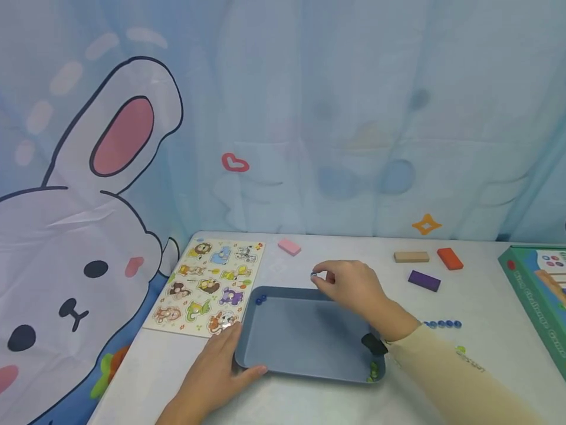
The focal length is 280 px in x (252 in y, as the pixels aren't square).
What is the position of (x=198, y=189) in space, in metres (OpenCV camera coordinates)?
(-0.219, -0.067, 0.720)

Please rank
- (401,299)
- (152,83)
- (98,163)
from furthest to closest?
(401,299), (152,83), (98,163)

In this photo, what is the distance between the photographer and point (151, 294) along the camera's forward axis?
670 millimetres

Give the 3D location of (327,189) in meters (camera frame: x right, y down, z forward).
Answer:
(0.108, -0.064, 0.695)

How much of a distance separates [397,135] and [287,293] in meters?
0.44

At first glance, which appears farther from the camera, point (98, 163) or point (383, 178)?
point (383, 178)

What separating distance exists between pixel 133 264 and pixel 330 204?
0.49 meters

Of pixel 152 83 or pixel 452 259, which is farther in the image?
pixel 452 259

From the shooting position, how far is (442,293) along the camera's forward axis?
0.62m

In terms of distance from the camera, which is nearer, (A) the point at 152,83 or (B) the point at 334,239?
(A) the point at 152,83

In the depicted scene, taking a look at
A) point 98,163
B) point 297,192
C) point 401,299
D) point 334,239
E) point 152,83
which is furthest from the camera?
point 334,239

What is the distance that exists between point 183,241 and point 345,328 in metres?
0.52

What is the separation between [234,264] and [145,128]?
1.364 feet

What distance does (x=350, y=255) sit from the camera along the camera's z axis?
0.72m

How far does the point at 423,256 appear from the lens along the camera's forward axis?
2.268 feet

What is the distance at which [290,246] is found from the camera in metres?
0.77

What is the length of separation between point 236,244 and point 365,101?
515 mm

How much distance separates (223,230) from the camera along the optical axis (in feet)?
2.77

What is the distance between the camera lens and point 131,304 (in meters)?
0.61

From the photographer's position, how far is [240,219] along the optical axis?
0.82m

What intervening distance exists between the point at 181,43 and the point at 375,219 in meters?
0.60

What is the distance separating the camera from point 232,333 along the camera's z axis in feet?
1.80

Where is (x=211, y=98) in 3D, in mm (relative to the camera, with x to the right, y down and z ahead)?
(-141, -250, 550)
